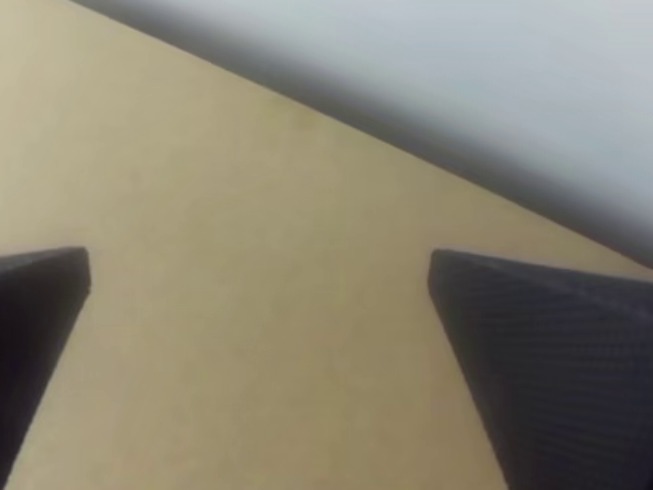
Comparing how far the spot at pixel (575, 0) and the spot at pixel (525, 55) are from the camera, the farther is the spot at pixel (525, 55).
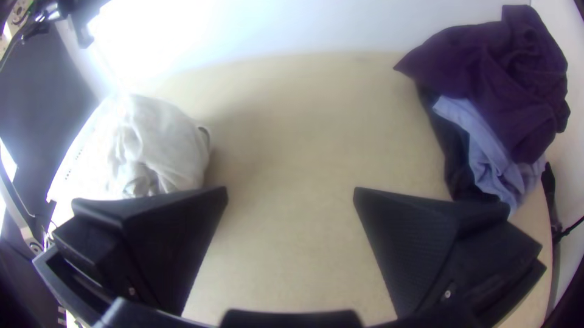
Comparing how far the spot at pixel (165, 15) and the spot at pixel (235, 192) are from the camera, the farther is the spot at pixel (165, 15).
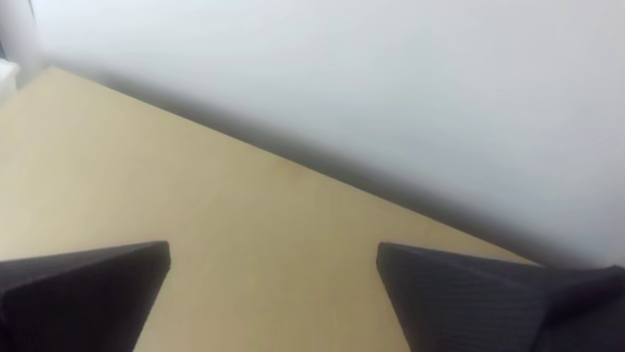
Comparing how far the spot at pixel (125, 187) and the spot at pixel (308, 134) are from the camera, the farther is the spot at pixel (308, 134).
